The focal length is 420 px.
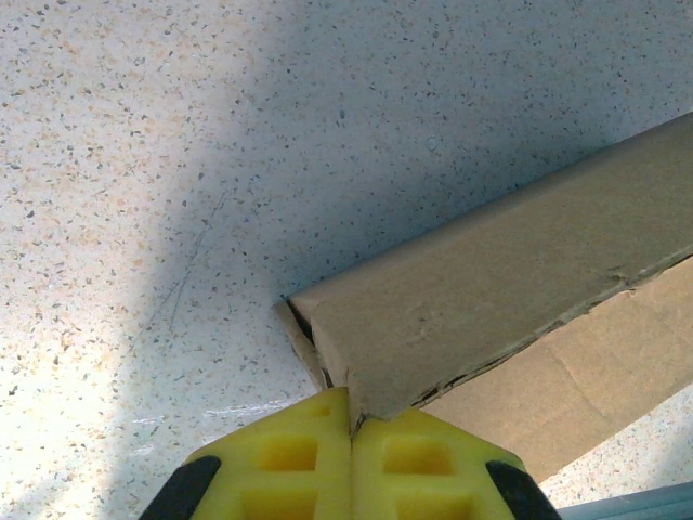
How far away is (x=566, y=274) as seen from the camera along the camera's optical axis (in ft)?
0.290

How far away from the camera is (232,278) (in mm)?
256

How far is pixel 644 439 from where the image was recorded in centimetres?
35.2

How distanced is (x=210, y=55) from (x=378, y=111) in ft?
0.348

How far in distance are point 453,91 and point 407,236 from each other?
10.3cm

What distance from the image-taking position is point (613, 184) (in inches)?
4.80

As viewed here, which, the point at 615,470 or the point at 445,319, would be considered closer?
the point at 445,319

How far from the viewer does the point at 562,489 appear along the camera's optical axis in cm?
33.4

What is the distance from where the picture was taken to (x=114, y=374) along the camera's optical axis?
9.55 inches

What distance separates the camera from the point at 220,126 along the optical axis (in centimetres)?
24.8

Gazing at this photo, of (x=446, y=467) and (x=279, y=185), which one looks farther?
(x=279, y=185)

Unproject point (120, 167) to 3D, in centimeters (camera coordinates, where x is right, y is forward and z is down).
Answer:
(-12.7, 23.6, -5.2)

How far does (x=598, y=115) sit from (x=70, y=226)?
0.365m

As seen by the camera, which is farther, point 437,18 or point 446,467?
point 437,18

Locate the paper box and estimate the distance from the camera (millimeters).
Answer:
(487, 260), 100 millimeters

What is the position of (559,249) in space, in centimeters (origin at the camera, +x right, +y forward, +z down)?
(4.9, 9.7, -0.2)

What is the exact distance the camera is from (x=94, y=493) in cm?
24.5
